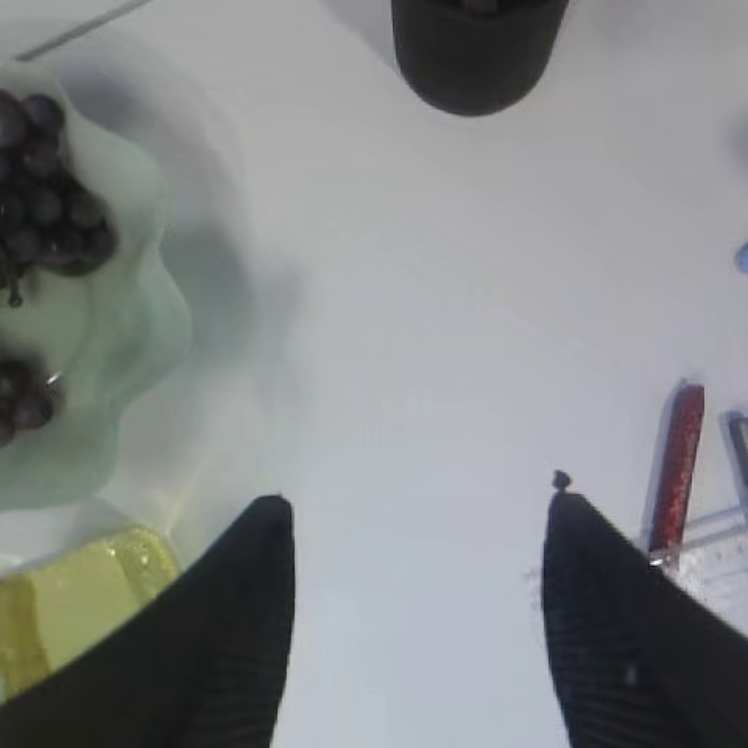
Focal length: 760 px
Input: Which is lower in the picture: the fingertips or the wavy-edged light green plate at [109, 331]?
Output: The fingertips
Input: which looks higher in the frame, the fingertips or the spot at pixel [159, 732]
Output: The fingertips
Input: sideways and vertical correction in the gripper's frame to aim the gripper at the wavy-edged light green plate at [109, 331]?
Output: Left by 15.4 centimeters / down by 5.8 centimeters
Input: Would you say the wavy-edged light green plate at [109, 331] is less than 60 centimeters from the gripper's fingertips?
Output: Yes
